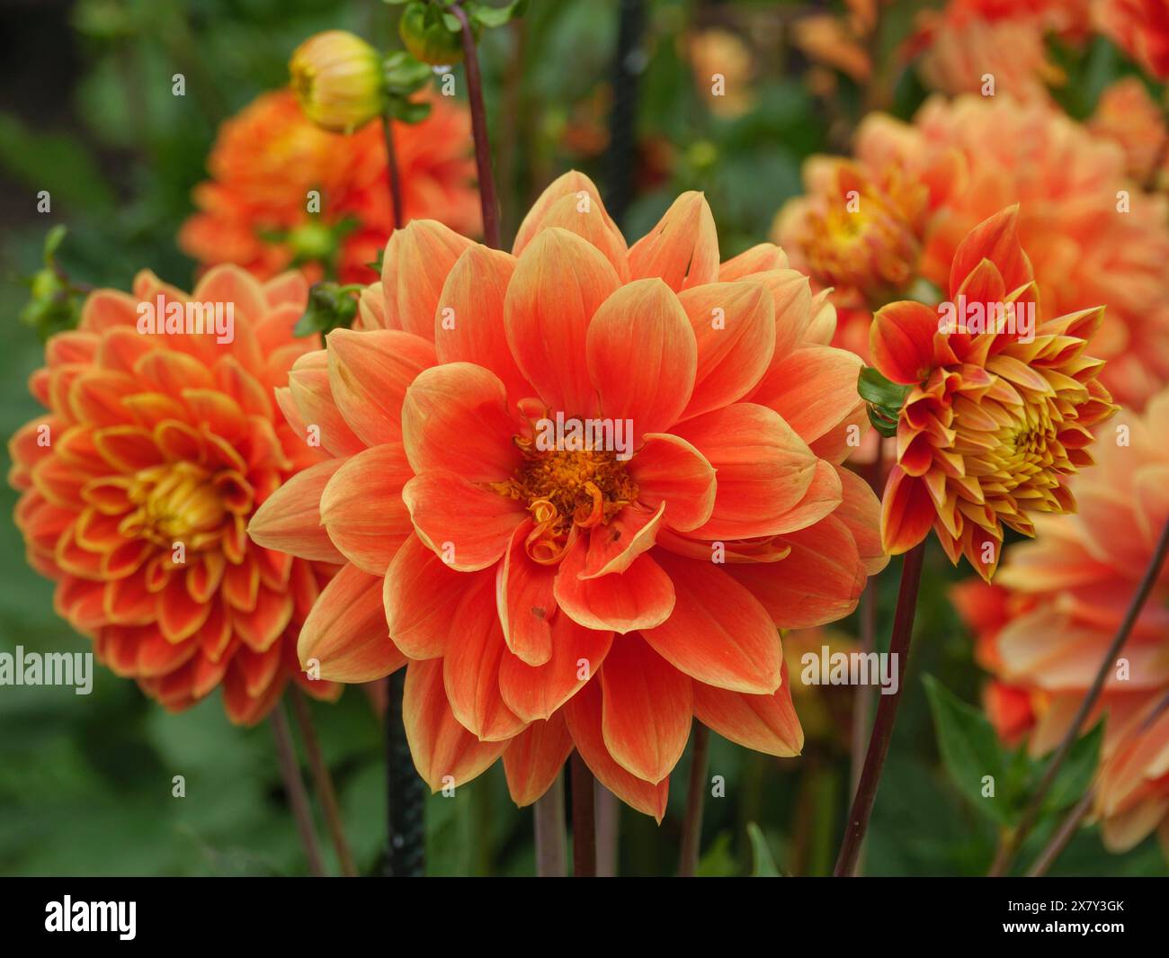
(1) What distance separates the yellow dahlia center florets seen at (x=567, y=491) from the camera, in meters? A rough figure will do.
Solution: The depth is 0.36 m.
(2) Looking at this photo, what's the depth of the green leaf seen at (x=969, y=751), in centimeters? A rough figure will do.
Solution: It's about 41 cm away.
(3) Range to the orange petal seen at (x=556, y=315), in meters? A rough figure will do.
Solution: That's 0.33 m.
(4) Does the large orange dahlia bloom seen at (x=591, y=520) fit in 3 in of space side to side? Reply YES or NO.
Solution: NO.
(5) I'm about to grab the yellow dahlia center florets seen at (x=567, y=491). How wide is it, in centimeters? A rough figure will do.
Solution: Something like 3 cm.
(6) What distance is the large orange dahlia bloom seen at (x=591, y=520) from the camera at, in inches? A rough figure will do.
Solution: Approximately 14 in.
